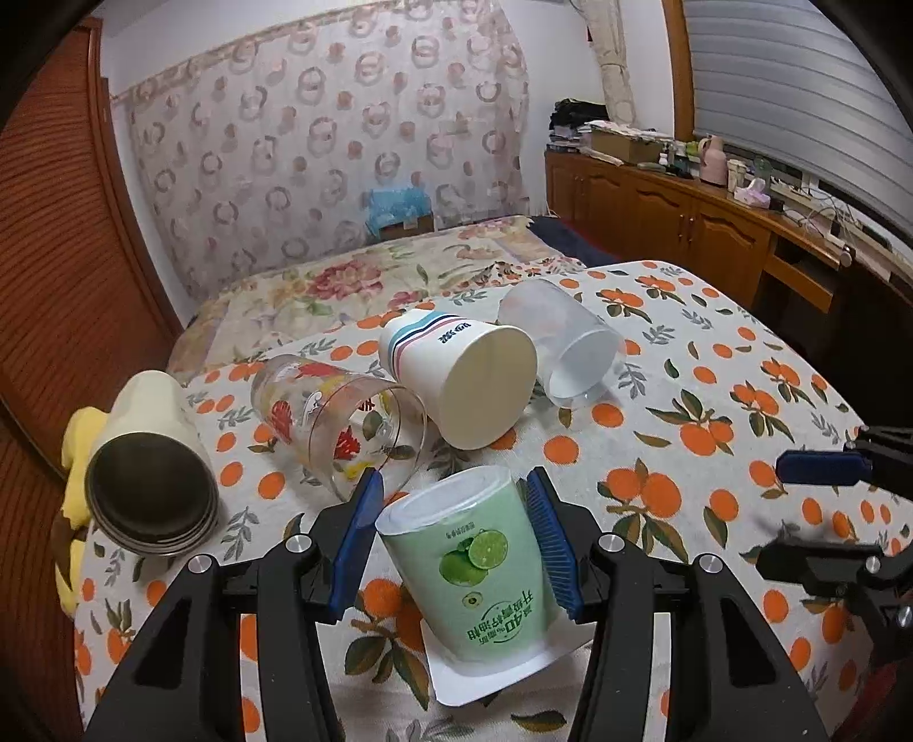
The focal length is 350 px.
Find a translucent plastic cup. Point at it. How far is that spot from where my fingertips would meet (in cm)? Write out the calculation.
Where the fingertips would meet: at (456, 480), depth ~ 13.1 cm
Translucent plastic cup: at (578, 349), depth ~ 19.3 cm
Forward = object depth - fingertip depth = 19.3 - 13.1 = 6.2 cm
Right of the fingertips ~ 7.0 cm
Down from the fingertips ~ -5.8 cm
Total distance = sqrt(forward**2 + right**2 + down**2) = sqrt(6.2**2 + 7.0**2 + (-5.8)**2) = 11.0 cm
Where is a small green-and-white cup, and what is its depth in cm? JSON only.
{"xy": [461, 544], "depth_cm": 8.7}
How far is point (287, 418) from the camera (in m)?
0.166
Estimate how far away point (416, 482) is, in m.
0.192
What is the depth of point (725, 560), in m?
0.125
